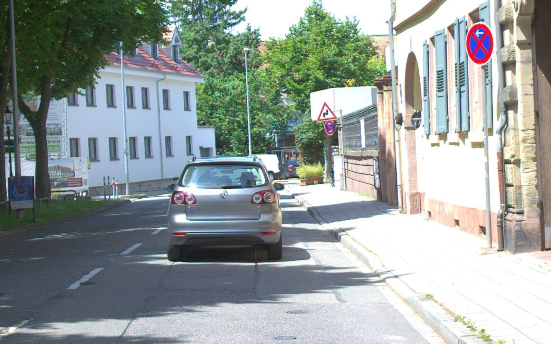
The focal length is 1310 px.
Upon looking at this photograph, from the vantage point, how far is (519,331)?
10.8m

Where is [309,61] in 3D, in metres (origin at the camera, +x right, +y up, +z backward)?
(1.92, 6.14, -73.00)

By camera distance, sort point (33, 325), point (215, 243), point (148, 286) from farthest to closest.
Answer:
point (215, 243) → point (148, 286) → point (33, 325)

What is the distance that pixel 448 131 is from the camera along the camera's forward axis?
24.6 m

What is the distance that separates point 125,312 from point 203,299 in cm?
141

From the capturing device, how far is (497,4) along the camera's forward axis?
19.6 m

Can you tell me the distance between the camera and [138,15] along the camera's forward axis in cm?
4724

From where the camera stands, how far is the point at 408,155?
31200 mm

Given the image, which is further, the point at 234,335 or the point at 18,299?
the point at 18,299

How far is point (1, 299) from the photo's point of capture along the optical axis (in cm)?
1534

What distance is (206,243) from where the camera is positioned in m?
18.9

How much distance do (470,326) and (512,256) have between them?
6.75m

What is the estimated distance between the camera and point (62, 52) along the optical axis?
46738 millimetres

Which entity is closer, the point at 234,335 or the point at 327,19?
the point at 234,335

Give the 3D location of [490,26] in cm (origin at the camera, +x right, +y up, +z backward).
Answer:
(346, 232, -2107)

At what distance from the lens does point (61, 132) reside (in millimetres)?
60648

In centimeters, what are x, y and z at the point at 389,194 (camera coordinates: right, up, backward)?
(337, -66, -3881)

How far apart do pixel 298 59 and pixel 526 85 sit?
55.6 meters

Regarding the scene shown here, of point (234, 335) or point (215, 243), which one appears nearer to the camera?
point (234, 335)

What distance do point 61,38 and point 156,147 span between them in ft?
97.2

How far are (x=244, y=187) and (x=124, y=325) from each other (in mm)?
6667

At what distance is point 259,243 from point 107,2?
22.9m

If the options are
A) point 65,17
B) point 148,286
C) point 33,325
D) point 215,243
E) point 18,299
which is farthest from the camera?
point 65,17
